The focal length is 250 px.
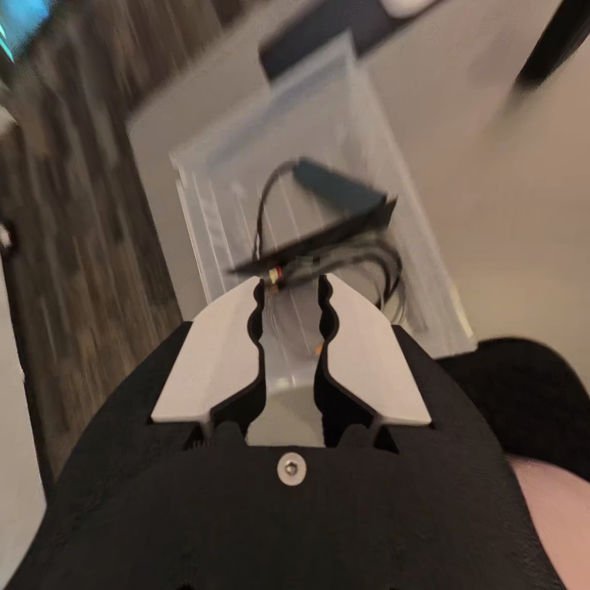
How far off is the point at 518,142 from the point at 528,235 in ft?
0.313

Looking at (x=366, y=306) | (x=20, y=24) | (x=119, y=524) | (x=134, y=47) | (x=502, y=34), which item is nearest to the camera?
(x=119, y=524)

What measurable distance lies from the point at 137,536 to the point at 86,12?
2967mm

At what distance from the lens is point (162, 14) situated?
4.730 feet

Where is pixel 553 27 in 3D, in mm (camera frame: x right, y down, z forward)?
(213, -220, 204)

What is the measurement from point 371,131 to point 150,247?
149.3 cm

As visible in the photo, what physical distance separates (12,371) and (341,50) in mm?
2645

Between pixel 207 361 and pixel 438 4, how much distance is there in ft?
1.472

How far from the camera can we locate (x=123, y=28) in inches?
61.55

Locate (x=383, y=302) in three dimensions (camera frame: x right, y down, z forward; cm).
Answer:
(10.1, 0.9, 28.4)

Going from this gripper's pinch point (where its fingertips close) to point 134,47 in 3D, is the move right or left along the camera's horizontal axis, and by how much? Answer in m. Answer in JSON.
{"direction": "left", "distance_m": 0.984}

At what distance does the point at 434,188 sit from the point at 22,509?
266.6 cm

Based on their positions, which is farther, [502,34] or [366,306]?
[502,34]

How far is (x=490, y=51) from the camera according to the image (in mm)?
262

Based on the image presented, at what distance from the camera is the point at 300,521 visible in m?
0.043

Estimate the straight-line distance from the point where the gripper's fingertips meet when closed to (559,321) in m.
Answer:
0.274

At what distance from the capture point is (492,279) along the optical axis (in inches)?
10.11

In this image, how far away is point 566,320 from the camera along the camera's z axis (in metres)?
0.236

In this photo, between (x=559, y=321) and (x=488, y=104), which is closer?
(x=559, y=321)

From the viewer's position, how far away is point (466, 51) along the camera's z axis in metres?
0.270

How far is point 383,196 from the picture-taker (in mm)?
242

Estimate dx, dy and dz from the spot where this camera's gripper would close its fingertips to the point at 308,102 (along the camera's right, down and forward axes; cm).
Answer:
(1.9, -25.1, 18.9)

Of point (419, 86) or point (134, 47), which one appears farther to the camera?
point (134, 47)

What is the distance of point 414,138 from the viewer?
286 mm

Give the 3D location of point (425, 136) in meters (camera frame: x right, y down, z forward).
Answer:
(0.148, -0.181, 0.282)

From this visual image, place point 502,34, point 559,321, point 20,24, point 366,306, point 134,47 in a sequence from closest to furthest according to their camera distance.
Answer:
point 366,306 < point 559,321 < point 502,34 < point 134,47 < point 20,24

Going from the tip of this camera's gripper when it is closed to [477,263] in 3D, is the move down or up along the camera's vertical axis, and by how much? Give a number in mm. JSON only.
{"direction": "up", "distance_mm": 25}
